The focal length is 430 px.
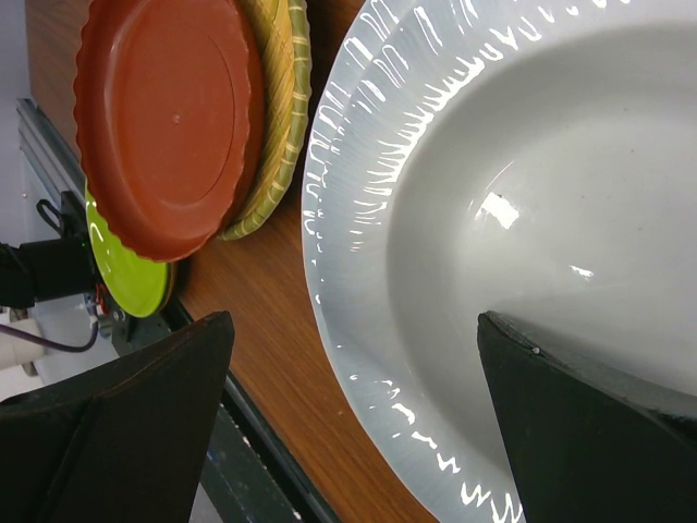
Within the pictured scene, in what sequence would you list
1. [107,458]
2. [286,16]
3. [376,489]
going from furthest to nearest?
[376,489] → [286,16] → [107,458]

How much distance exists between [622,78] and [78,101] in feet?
1.055

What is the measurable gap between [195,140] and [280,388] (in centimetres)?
16.6

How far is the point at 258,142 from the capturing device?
0.213 m

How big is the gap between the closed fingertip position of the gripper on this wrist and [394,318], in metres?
0.016

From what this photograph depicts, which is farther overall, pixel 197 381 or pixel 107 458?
pixel 197 381

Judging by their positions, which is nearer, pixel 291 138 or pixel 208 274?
pixel 291 138

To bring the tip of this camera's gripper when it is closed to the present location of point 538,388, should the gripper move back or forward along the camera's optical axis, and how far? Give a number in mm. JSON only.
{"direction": "back", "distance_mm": 50}

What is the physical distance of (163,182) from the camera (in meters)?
0.281

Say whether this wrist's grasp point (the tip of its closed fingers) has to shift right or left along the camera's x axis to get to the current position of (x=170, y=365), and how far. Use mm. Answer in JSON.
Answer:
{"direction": "left", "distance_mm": 43}

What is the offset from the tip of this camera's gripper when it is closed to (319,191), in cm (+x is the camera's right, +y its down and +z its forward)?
(-1.2, -4.6, 0.8)

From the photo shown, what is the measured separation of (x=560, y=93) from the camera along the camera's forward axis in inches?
4.45

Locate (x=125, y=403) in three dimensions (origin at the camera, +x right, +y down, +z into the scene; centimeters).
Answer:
(-4.4, 2.6, 8.1)

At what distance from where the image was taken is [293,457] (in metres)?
0.291

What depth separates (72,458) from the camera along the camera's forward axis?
0.219 feet

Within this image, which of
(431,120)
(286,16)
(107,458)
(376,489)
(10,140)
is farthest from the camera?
(10,140)

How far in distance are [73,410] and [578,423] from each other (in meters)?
0.089

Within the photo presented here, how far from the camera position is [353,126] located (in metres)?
0.142

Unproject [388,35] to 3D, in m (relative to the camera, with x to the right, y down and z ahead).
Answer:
(0.009, -0.069, 0.127)

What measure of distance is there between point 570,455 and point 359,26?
0.131m

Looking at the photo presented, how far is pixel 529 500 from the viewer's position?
105 mm

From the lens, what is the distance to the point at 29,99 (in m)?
0.573

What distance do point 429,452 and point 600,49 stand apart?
0.132 m

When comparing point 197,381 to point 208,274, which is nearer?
point 197,381

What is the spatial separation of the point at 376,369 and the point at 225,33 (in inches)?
7.45

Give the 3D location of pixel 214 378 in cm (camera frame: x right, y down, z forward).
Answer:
(-4.4, 3.3, 13.0)

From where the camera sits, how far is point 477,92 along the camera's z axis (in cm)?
11.9
